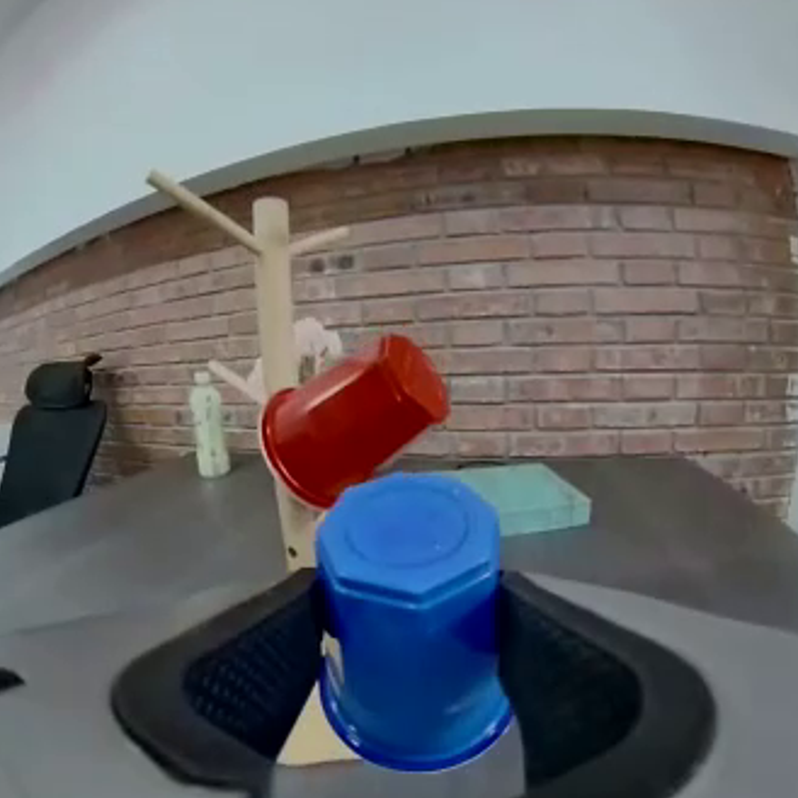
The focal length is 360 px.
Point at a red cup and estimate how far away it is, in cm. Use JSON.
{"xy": [335, 428], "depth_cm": 16.1}
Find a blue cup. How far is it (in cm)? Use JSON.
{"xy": [411, 544], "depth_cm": 9.7}
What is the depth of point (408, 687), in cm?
9.3
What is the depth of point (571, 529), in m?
0.446
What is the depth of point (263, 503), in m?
0.586
